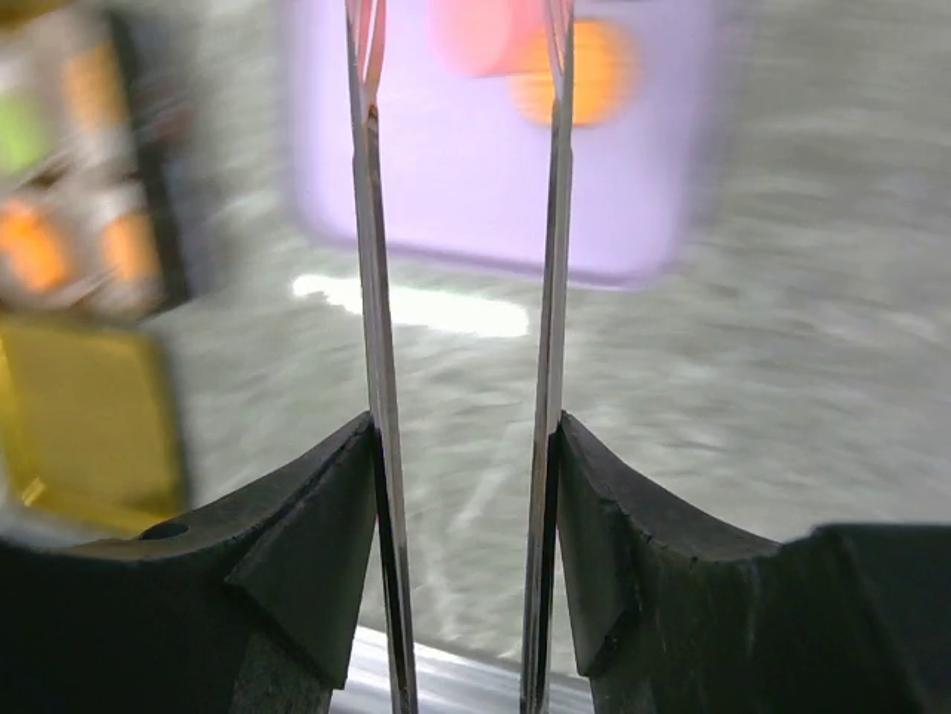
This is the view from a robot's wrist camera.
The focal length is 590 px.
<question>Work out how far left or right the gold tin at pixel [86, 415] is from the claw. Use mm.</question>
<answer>305 mm left.</answer>
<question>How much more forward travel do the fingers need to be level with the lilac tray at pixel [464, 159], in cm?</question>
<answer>19.6 cm.</answer>
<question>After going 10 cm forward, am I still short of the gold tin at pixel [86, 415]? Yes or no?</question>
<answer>Yes.</answer>
